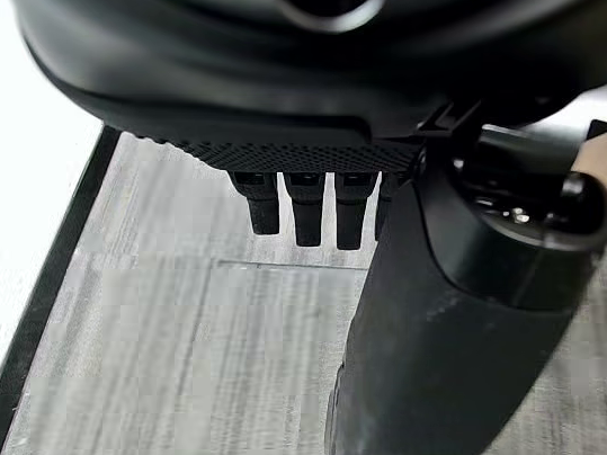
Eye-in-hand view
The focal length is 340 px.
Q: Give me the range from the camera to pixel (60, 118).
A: 0.678 m
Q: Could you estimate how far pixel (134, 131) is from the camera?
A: 0.068 m
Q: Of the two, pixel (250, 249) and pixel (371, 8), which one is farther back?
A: Pixel (250, 249)
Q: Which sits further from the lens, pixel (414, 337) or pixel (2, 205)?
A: Pixel (2, 205)
